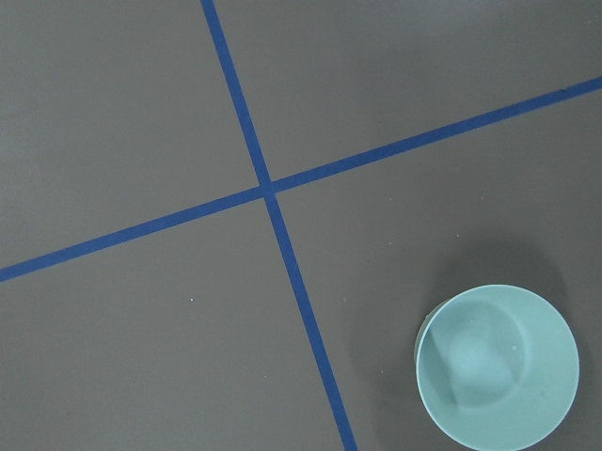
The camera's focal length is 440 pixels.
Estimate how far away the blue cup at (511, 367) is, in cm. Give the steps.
Real size ~ 12.1 cm
Edge pixels: (416, 367), (578, 367)
Size in the image = 578 - 416 = 162 px
Depth = focal length * real size / size in the image = 440 * 12.1 / 162 = 32.9 cm
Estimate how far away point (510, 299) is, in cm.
34.7
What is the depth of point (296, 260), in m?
0.37
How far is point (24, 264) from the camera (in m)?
0.36
